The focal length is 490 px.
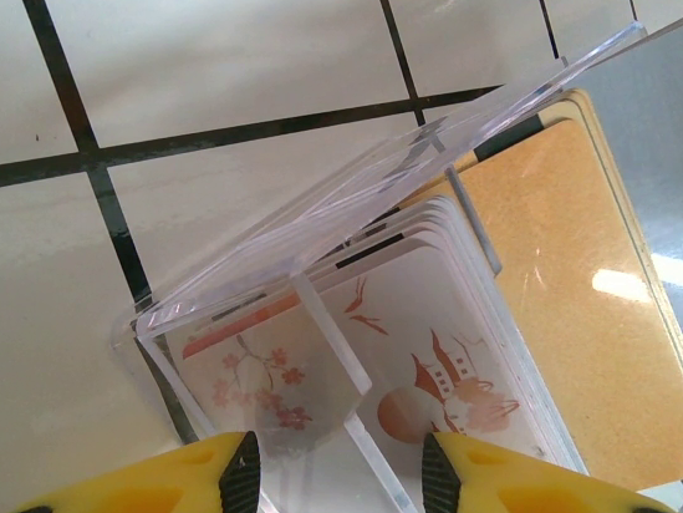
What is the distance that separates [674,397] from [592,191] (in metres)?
0.05

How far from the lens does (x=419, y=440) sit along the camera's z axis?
0.289ft

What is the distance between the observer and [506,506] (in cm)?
6.7

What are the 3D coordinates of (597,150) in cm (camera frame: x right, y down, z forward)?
(4.6, -1.9, 9.0)

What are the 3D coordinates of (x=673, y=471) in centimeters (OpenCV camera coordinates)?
(7.2, 4.7, 10.5)

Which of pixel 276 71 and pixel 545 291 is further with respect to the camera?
pixel 276 71

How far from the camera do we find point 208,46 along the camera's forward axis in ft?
0.38

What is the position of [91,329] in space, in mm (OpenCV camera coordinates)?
(-48, 14, 92)

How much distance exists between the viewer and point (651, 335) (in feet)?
0.32

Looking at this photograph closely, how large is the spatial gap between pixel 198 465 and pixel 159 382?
28 mm

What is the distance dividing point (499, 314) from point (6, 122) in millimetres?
94

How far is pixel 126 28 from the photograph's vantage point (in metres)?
0.10

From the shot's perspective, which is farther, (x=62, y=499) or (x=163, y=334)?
(x=163, y=334)

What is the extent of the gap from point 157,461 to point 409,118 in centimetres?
12.0

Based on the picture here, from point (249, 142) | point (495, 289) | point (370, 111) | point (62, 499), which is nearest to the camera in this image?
point (62, 499)

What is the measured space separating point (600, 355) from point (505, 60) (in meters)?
0.13

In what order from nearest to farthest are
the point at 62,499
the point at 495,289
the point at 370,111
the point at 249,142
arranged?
1. the point at 62,499
2. the point at 495,289
3. the point at 249,142
4. the point at 370,111

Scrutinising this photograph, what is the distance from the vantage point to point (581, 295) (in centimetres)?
9.6

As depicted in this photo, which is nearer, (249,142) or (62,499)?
(62,499)

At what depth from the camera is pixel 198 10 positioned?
11.5 centimetres

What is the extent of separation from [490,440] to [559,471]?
0.01 m

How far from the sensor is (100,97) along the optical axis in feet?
0.33

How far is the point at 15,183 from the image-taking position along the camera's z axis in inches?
3.47
